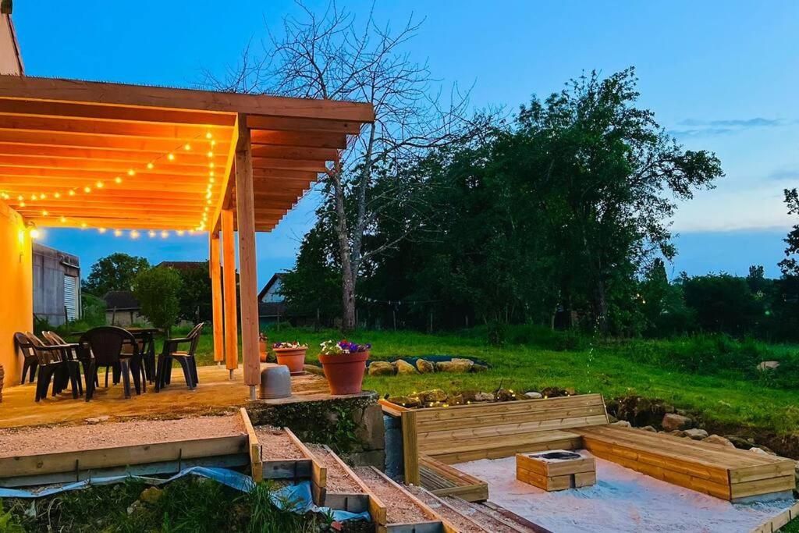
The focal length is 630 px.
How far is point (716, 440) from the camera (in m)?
6.539
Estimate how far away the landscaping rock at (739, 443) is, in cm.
673.4
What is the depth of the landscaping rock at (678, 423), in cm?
764.1
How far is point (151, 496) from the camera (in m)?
3.389
